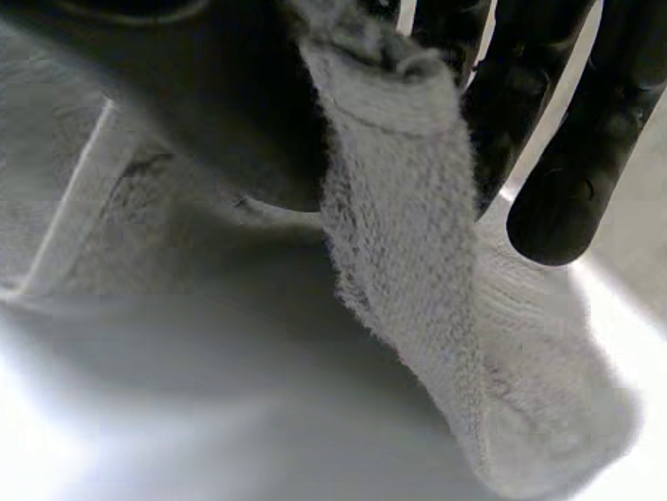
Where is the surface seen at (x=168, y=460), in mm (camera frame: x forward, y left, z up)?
(311, 88, -113)

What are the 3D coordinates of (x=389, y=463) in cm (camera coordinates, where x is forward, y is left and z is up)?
(35.7, -3.6, -13.4)

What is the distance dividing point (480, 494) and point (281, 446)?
13.6 cm

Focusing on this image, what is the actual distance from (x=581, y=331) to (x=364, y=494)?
0.258 meters

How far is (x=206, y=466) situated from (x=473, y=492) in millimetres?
171

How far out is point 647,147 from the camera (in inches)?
22.69

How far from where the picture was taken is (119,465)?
0.301 meters

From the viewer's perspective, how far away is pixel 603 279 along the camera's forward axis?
0.603 m

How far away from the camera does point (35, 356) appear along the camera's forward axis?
323mm

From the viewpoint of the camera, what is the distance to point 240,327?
0.382 m

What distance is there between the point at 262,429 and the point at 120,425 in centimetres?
7.8

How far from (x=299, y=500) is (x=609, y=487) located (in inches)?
9.30

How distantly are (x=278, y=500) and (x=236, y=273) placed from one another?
15.5cm

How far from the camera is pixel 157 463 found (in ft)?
1.011

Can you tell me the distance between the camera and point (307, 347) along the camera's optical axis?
1.281 ft

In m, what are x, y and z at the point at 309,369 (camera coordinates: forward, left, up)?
(0.380, 0.015, -0.079)

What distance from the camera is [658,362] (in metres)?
0.534

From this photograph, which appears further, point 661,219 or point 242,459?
point 661,219

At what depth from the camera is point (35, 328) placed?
33.3 centimetres

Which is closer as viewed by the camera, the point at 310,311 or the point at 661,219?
the point at 310,311
